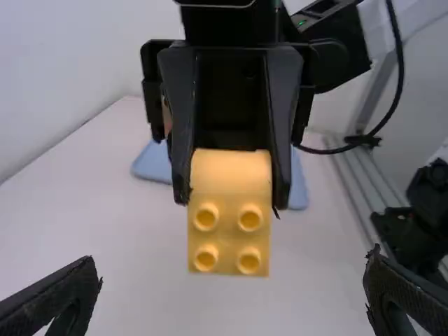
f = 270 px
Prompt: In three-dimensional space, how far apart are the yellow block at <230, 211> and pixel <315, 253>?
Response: 16.8 in

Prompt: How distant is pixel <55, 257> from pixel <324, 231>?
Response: 17.8 in

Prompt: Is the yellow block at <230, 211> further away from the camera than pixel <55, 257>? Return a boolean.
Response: False

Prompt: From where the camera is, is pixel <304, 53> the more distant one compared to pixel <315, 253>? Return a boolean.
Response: False

